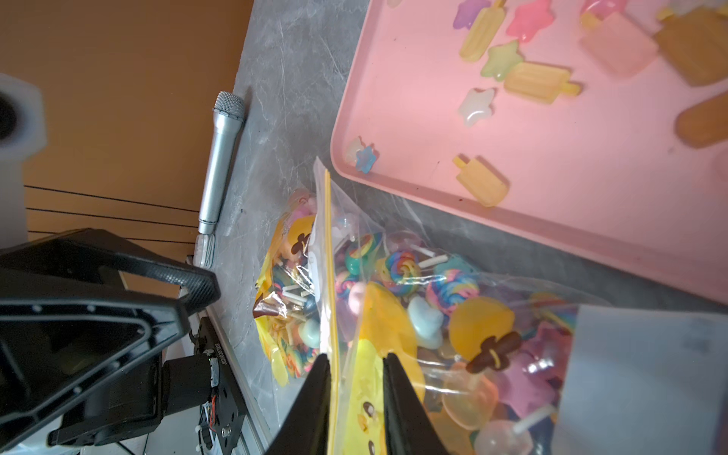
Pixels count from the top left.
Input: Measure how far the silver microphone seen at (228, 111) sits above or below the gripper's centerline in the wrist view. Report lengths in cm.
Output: up by 5.3 cm
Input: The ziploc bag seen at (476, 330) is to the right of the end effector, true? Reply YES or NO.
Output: YES
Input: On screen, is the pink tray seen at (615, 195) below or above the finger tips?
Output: above
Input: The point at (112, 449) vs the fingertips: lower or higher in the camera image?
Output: lower
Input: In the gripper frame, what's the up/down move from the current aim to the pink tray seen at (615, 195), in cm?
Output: up by 4.9 cm
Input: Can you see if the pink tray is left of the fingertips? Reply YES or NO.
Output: NO
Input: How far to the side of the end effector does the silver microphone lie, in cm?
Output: left by 20.9 cm
